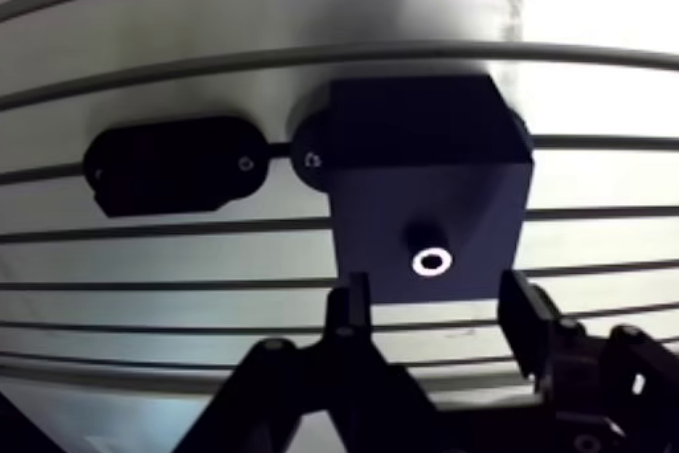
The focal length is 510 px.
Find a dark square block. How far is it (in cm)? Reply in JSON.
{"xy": [430, 145], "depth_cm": 18.1}
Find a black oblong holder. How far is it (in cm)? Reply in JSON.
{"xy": [172, 166], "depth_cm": 24.0}
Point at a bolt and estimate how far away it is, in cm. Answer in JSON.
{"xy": [430, 254], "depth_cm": 19.5}
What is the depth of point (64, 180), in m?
0.26
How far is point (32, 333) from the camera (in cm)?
37.7
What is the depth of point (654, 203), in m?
0.27
